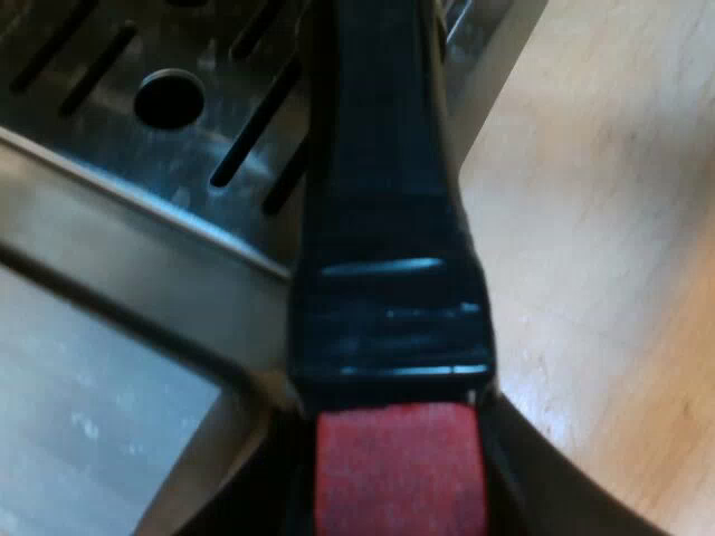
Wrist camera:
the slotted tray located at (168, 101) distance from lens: 7.3 in.
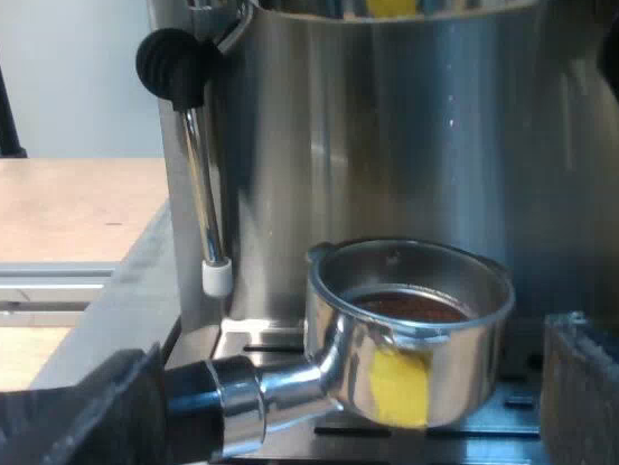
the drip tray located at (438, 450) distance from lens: 9.7 in.
